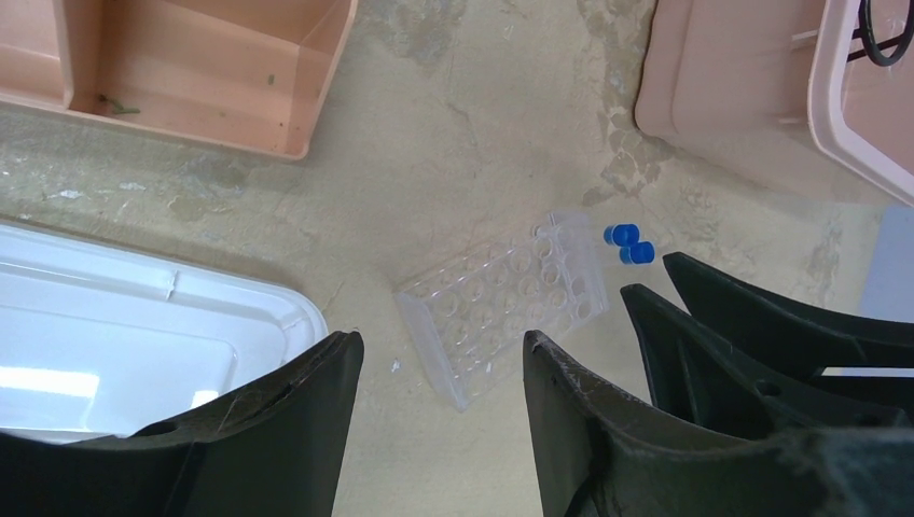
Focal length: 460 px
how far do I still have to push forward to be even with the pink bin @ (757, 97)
16.9 centimetres.
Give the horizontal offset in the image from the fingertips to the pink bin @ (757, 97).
17.8 centimetres right.
